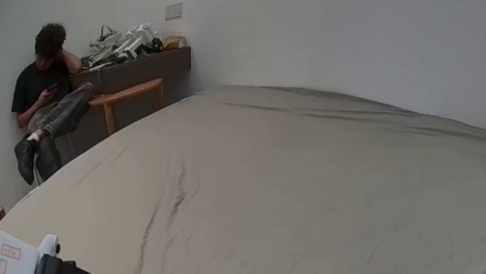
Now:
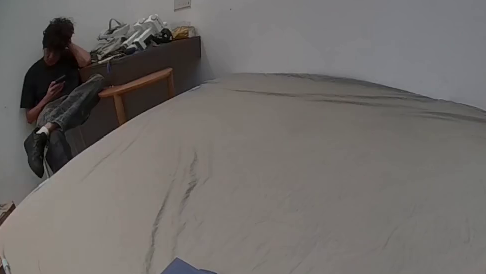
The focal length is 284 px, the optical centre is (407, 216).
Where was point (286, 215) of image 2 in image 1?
[272, 231]
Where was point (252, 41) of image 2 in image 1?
[241, 54]
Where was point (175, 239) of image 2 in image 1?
[163, 252]
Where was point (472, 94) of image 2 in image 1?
[458, 109]
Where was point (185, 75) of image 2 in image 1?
[174, 86]
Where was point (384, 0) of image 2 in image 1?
[371, 15]
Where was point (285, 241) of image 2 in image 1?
[271, 256]
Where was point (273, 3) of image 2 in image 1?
[263, 16]
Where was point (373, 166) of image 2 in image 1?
[358, 182]
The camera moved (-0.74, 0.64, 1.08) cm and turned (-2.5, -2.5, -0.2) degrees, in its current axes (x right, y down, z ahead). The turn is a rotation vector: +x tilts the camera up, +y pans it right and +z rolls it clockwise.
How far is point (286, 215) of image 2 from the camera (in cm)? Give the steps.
Same point in image 1: (272, 231)
Lens distortion: too large to triangulate
Depth ≈ 50.7 cm
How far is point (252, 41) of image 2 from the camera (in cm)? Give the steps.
Same point in image 1: (241, 54)
Lens distortion: too large to triangulate
Depth ≈ 121.4 cm
